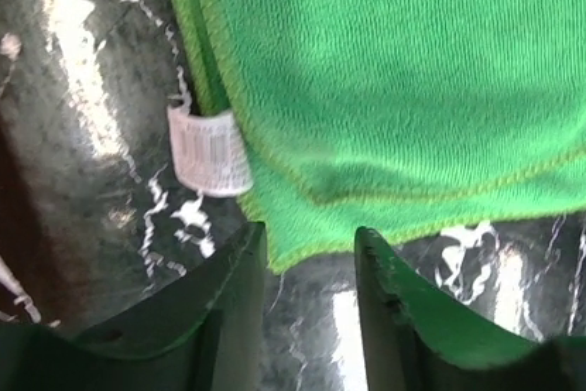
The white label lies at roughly 6.1 in from the camera.
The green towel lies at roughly 6.3 in from the camera.
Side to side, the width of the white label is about 0.8 in.
